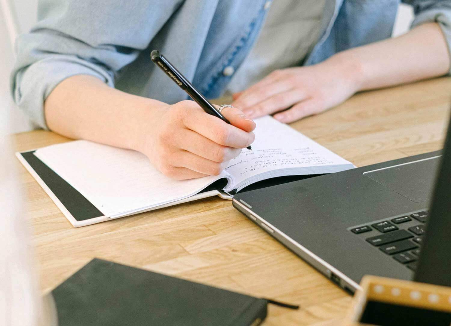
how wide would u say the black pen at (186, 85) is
0.4 inches
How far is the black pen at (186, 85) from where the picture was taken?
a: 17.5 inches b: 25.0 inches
b
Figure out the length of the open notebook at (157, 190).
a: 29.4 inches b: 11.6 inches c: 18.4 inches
b
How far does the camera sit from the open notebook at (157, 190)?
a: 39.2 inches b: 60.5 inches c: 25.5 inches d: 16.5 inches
c
